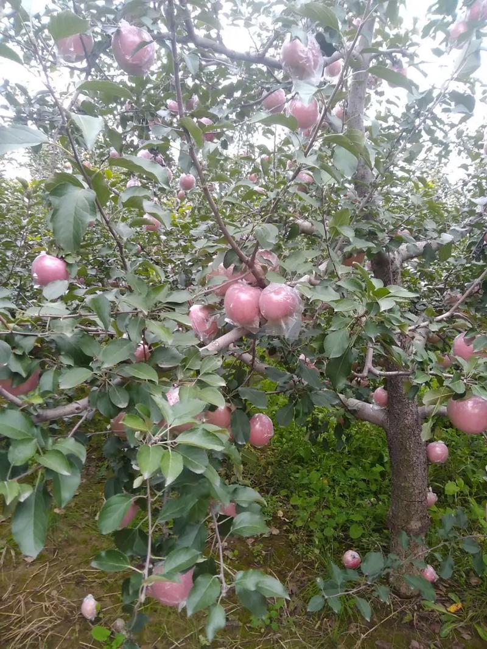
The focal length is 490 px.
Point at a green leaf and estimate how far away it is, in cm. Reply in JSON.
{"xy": [31, 523], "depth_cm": 53.2}
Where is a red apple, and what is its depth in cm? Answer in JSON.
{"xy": [128, 47], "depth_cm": 81.3}
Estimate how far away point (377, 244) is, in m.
1.089
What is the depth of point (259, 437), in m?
0.968
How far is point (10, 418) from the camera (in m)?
0.560
